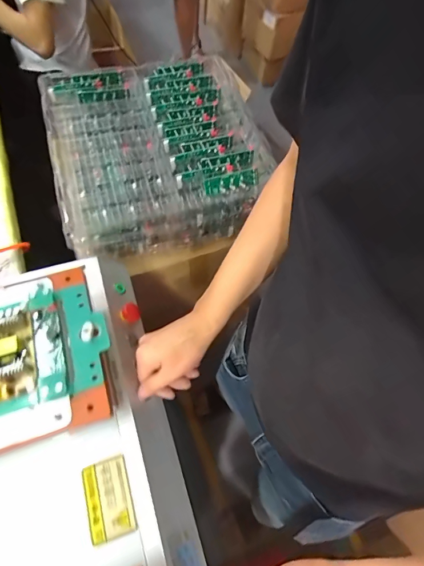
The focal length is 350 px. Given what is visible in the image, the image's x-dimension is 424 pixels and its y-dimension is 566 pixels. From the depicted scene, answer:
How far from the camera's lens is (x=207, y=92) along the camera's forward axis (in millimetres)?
704

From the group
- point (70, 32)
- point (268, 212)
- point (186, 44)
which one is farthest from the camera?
point (186, 44)

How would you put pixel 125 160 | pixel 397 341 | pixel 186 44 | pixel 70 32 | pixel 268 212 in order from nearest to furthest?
pixel 397 341 → pixel 268 212 → pixel 125 160 → pixel 70 32 → pixel 186 44

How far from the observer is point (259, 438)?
0.535 m

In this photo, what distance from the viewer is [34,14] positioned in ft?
3.512

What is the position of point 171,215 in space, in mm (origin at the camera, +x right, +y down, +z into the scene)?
(-70, -117, 603)

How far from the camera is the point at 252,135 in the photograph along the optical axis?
683mm

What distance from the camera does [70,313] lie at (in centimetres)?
43.7

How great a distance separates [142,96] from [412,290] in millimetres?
665

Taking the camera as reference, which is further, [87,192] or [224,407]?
[224,407]

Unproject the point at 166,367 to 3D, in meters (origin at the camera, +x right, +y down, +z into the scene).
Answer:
(-0.058, 0.107, 0.437)

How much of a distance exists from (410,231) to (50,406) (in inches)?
15.34

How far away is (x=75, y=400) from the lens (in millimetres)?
389

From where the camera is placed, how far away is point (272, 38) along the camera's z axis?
1.868 m

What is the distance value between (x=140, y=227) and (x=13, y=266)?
293mm

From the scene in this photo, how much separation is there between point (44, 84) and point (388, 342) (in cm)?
77.4

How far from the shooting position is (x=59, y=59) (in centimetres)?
127.8

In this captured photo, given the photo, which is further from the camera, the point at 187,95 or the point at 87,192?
the point at 187,95

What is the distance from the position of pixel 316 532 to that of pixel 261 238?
46.2 cm

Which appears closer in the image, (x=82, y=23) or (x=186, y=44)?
(x=82, y=23)

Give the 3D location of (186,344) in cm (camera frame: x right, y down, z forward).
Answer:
(-3.3, 7.9, 44.2)

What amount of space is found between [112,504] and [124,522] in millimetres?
25

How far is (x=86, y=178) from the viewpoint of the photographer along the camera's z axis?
0.618 m
